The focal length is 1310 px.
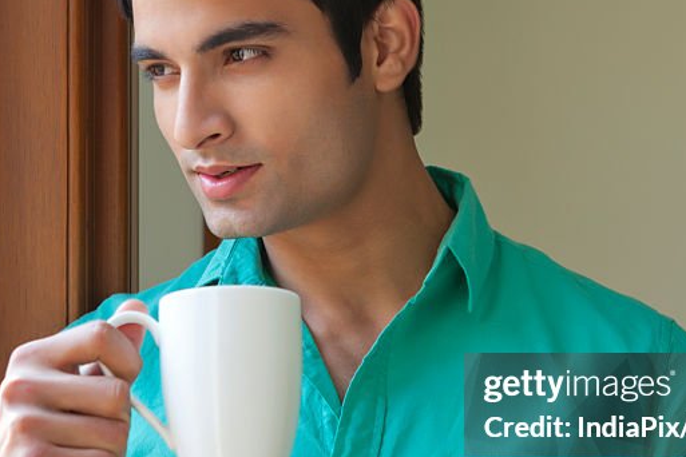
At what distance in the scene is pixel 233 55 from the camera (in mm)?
1126

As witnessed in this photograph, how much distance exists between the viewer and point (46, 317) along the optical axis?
1202 mm

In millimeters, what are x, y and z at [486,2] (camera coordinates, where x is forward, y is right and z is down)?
(4175, 454, -719)

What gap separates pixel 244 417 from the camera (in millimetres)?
821

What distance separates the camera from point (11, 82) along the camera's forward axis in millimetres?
1225

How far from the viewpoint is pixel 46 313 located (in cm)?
120

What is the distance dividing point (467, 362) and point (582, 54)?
314 centimetres

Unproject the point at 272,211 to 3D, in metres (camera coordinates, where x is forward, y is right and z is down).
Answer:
(1.11, -0.06, -0.01)

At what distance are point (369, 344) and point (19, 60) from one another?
42cm

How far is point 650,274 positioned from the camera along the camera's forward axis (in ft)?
13.5

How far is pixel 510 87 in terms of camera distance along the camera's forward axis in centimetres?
415

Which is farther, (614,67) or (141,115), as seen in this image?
(614,67)

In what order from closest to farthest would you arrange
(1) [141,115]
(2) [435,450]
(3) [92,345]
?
(3) [92,345]
(2) [435,450]
(1) [141,115]

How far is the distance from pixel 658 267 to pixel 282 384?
11.2 ft

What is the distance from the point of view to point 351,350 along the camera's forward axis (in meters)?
1.21

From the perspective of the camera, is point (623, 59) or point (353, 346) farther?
point (623, 59)

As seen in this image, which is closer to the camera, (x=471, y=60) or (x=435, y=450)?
(x=435, y=450)

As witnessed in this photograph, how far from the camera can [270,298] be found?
2.72 feet

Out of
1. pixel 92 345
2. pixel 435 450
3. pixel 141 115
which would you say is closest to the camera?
pixel 92 345

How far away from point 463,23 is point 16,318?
313 cm

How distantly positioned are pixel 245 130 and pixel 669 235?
10.5 ft

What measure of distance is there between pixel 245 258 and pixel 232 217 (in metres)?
0.17

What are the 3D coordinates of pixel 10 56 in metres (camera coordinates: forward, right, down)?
(1.22, -0.31, -0.16)
